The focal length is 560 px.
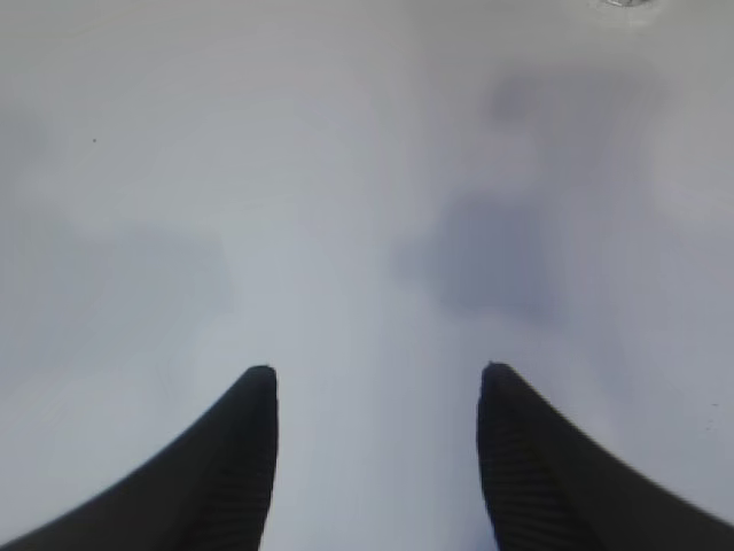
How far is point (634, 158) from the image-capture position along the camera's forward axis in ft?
1.04

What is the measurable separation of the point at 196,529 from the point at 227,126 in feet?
0.88

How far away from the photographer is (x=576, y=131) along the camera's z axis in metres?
0.32

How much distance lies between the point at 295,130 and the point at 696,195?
0.22 meters

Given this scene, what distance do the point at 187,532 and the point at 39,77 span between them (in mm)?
321

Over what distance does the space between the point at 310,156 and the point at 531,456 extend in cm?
24.6

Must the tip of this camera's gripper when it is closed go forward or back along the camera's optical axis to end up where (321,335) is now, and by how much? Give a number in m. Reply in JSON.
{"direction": "forward", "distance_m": 0.173}

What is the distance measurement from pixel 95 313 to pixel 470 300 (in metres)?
0.20

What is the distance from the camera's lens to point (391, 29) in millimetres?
325

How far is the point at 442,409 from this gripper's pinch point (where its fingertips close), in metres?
0.18

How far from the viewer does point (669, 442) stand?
0.29 meters

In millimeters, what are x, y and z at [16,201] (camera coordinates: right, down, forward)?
(-185, -29, 301)

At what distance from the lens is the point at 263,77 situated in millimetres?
317

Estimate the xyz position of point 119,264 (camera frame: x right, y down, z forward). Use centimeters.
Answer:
(-12.9, 0.4, 29.7)

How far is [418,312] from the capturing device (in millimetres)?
297

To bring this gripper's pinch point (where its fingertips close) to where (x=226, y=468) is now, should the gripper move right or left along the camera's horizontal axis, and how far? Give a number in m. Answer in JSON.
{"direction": "left", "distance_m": 0.023}

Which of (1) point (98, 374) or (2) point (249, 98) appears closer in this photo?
(1) point (98, 374)

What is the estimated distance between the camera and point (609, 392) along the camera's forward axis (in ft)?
0.96

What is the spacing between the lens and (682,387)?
0.29m

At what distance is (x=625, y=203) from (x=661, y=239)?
2.7 cm

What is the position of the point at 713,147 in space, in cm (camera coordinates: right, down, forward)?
(19.4, -6.1, 31.9)

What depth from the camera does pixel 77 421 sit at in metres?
0.28

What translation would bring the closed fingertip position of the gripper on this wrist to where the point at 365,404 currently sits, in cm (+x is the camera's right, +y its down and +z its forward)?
(-0.3, 4.4, 16.8)

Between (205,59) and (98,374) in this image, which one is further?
(205,59)

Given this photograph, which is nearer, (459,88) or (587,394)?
(587,394)
